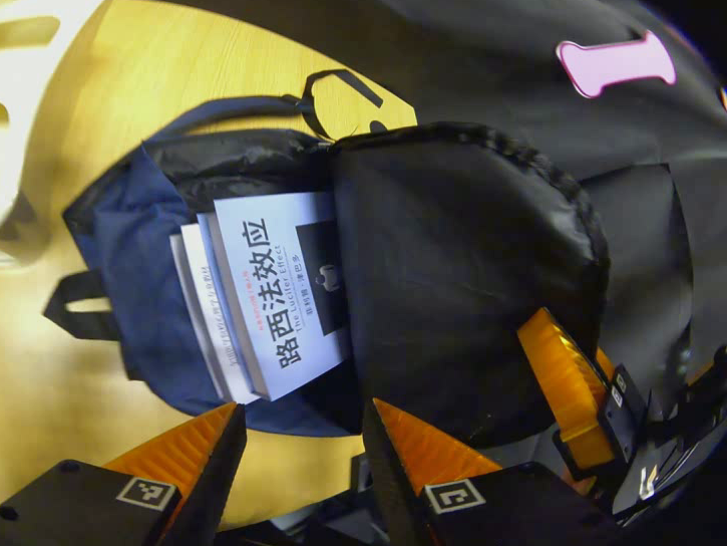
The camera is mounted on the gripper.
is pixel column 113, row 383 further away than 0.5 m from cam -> No.
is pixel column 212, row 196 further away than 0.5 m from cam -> No.
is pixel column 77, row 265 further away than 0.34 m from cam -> No.
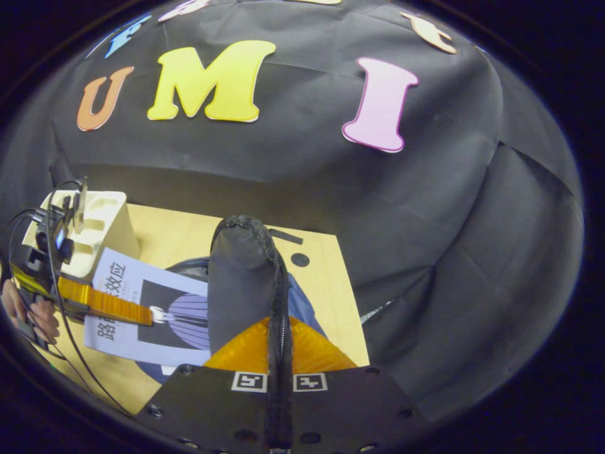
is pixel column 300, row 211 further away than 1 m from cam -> No.
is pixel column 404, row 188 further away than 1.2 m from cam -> No.
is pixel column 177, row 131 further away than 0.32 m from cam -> Yes.
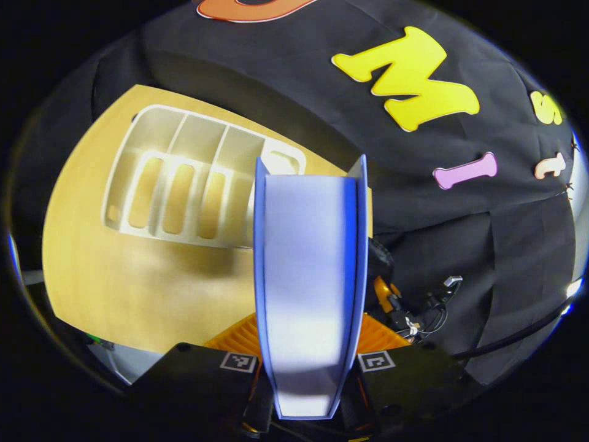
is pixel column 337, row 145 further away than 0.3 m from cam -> Yes.
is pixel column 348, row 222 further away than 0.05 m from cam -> Yes.
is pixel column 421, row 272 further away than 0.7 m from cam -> Yes.
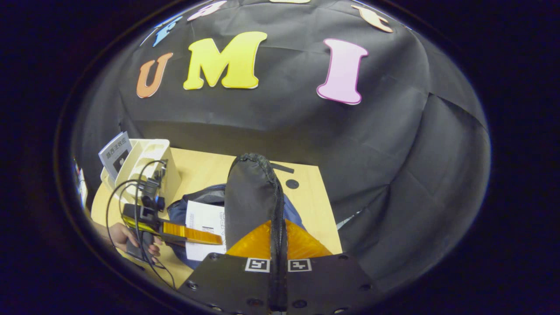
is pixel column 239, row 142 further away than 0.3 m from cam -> Yes.
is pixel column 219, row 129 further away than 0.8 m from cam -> No.
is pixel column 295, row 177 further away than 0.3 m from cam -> Yes.
